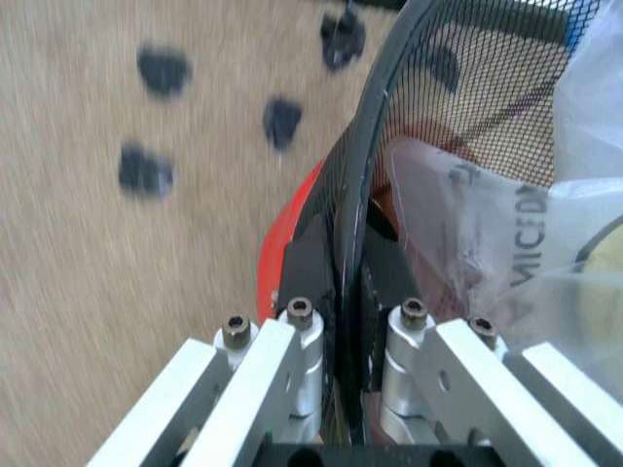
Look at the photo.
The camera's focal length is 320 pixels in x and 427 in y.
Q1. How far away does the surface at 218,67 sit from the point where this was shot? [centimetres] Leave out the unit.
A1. 40.6

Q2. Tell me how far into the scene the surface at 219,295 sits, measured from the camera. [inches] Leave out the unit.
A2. 15.2

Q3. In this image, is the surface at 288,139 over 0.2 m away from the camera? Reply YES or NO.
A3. YES.

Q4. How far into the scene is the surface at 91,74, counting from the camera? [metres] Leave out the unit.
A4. 0.366

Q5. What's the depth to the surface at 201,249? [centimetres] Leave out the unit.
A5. 38.4

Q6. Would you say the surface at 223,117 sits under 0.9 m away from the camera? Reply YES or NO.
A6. YES.

